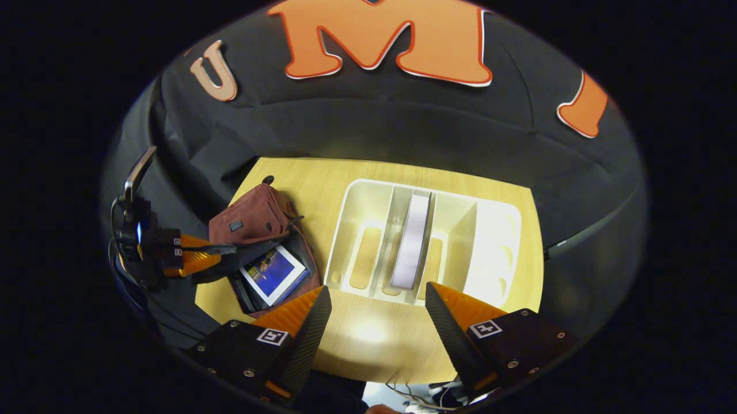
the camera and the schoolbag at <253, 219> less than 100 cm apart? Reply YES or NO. YES
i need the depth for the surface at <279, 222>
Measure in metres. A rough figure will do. About 0.42 m from the camera.
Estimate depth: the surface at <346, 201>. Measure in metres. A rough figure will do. Approximately 0.34 m.
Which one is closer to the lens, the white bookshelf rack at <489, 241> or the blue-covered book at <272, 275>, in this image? The white bookshelf rack, by the look of it.
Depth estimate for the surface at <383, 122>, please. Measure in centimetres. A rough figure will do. I'd say 37 cm.
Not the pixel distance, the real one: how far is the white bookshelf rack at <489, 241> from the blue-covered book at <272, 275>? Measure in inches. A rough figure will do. It's about 19 in.
